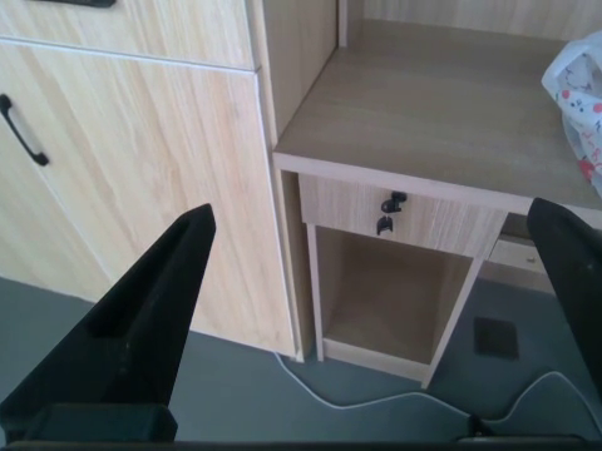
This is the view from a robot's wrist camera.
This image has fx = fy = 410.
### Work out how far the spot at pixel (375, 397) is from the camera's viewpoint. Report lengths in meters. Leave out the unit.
0.917

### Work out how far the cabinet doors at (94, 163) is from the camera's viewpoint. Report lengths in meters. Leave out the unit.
0.633

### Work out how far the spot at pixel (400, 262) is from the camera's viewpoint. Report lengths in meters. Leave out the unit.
1.011

